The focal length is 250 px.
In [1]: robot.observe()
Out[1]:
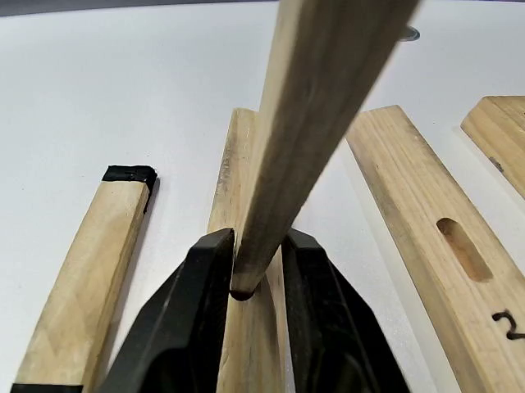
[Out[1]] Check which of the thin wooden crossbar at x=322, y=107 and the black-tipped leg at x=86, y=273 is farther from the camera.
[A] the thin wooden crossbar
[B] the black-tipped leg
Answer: B
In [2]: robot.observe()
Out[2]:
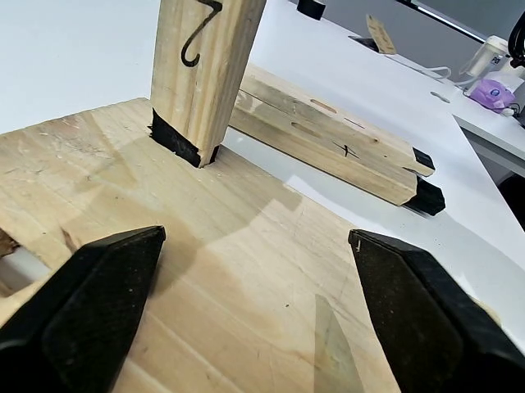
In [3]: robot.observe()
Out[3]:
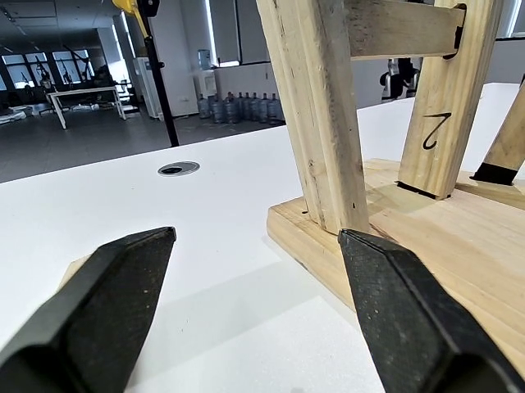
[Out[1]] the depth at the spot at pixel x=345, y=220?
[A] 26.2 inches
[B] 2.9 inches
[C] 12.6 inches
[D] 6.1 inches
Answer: D
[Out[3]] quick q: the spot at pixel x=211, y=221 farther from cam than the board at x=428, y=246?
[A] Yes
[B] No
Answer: A
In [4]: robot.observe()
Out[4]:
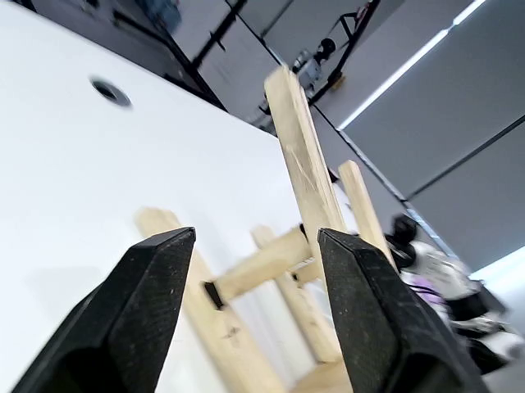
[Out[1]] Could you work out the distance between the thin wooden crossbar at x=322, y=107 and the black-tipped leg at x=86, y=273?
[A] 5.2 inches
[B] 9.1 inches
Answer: A
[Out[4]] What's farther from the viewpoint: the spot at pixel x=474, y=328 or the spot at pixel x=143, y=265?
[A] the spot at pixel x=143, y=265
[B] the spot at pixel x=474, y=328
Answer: B
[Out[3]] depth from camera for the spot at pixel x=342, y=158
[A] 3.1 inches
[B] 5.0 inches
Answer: B
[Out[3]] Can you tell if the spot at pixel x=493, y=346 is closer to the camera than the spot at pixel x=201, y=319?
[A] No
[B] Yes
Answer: B
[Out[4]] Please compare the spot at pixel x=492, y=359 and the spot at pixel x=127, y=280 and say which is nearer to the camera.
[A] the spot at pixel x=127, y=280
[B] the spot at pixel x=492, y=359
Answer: A
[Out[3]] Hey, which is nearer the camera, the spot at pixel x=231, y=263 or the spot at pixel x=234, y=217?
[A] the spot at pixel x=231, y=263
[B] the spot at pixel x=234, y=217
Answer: A
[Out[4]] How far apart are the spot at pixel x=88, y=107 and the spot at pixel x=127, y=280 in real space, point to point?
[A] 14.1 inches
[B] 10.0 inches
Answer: A
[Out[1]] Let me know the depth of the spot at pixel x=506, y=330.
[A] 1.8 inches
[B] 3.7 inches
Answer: B
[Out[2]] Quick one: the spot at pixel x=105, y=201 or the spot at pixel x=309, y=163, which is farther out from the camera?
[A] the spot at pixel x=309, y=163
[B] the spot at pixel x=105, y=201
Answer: A
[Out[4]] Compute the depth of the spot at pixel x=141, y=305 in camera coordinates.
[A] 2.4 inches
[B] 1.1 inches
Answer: A
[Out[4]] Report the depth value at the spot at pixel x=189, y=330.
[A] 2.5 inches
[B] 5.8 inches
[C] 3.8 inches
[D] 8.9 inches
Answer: D
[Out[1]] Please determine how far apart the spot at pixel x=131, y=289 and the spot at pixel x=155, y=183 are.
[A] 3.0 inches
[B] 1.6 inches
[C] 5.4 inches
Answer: A
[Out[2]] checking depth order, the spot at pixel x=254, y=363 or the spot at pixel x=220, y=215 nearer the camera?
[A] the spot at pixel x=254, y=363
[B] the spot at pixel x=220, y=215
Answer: A
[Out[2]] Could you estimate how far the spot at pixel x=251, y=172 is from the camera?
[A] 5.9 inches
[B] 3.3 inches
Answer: A
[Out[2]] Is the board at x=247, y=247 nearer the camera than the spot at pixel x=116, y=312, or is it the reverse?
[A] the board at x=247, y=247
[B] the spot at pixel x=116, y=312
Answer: B
